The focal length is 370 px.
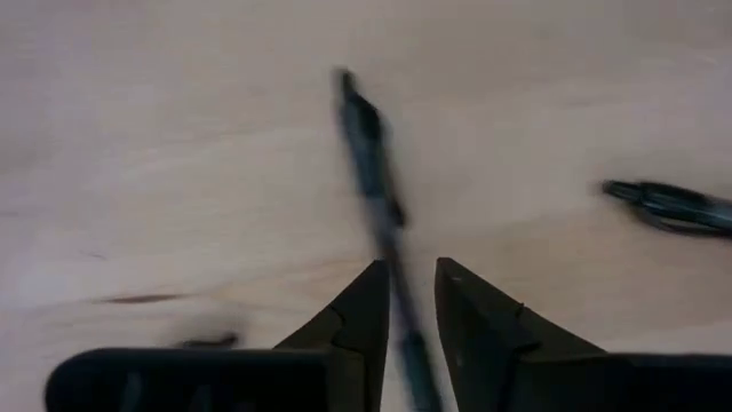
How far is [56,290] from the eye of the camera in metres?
0.129

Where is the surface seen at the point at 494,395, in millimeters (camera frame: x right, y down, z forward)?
(22, 32, 64)

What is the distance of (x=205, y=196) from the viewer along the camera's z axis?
0.125 m

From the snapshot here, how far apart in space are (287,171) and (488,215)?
0.069 metres

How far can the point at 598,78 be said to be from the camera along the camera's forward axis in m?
0.121

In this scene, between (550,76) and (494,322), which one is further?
(550,76)

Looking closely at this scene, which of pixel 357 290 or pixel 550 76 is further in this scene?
pixel 550 76

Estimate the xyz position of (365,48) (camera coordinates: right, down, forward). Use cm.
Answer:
(-0.1, -5.3, 12.1)

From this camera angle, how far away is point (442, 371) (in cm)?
12.8

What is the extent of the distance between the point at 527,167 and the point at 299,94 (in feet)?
0.262

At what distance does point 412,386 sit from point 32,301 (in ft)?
0.448

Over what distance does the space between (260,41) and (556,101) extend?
99mm

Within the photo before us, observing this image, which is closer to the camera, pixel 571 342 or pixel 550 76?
pixel 571 342

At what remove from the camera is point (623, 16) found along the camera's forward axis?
11.9 centimetres

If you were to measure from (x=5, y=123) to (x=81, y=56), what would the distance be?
0.035 m

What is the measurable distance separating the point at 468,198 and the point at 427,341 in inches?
2.01

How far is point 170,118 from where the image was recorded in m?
0.123

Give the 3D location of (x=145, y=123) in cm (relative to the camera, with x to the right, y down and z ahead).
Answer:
(-7.5, -2.9, 12.3)

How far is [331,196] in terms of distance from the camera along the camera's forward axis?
0.409ft

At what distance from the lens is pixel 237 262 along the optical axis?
0.127 meters

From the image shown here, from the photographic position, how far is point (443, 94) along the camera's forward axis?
0.122 metres
